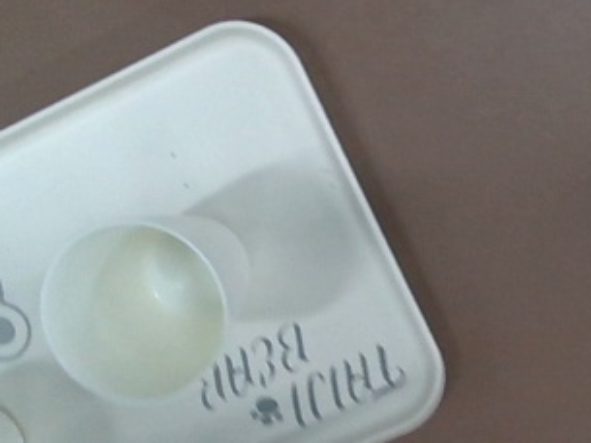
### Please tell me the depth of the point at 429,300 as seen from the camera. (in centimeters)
37.7

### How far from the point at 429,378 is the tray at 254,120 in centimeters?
15.7

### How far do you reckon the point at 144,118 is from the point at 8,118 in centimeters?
7.0

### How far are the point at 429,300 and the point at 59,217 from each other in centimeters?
19.2

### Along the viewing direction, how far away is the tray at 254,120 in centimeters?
37.6

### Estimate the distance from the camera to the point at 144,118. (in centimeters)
38.7

